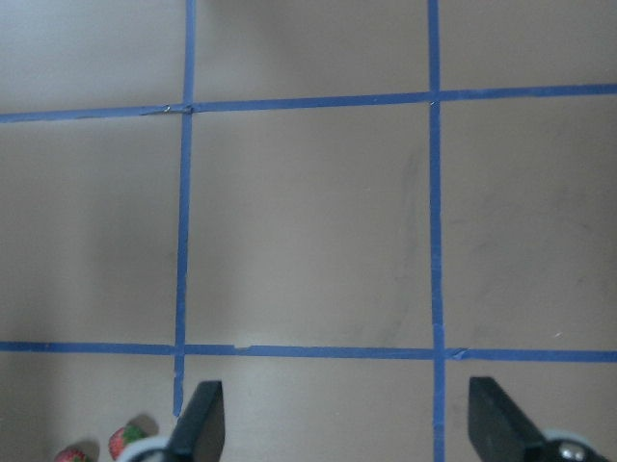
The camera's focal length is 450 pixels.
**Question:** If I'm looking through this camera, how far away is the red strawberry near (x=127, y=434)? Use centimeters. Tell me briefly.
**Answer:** Looks like 41.4 centimeters.

